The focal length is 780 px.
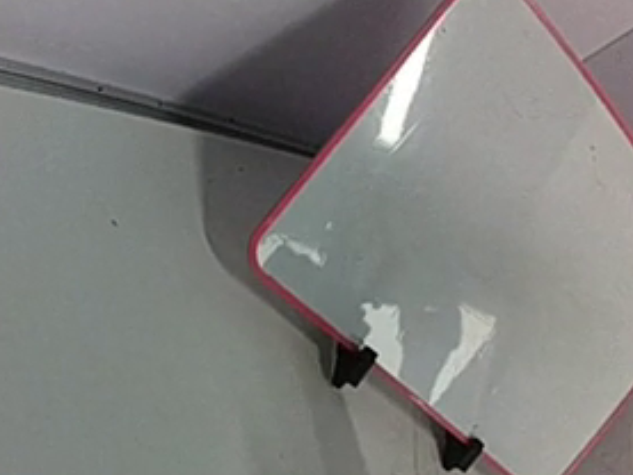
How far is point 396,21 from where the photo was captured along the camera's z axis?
2.139 ft

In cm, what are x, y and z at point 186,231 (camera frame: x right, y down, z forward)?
(-9.3, -0.4, 55.0)

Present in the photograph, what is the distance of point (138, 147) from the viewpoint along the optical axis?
0.558 metres

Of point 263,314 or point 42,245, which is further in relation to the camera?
point 263,314

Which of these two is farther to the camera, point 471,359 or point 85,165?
point 471,359

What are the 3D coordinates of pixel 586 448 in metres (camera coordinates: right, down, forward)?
(0.275, 0.205, 0.732)

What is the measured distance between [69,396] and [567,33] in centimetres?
62.0

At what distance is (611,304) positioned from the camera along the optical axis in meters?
0.685

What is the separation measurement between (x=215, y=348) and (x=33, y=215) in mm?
152

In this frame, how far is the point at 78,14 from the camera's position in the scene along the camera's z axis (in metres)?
0.508

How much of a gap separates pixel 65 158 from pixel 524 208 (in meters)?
0.356

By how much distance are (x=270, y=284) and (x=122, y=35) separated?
212 millimetres

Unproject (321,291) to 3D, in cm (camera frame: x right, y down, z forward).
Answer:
(0.3, 3.9, 57.3)

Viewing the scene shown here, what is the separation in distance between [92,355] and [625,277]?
484 millimetres

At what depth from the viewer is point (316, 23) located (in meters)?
0.617

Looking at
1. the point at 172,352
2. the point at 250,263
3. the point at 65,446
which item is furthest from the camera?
the point at 250,263

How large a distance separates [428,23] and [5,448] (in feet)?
1.307

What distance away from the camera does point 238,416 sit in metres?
0.499

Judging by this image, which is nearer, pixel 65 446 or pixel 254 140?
pixel 65 446

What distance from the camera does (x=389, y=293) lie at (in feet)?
1.953

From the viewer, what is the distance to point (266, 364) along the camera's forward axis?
550 millimetres

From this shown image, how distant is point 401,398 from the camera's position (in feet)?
2.196

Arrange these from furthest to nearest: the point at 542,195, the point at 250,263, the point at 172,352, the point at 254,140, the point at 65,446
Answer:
the point at 254,140 → the point at 542,195 → the point at 250,263 → the point at 172,352 → the point at 65,446
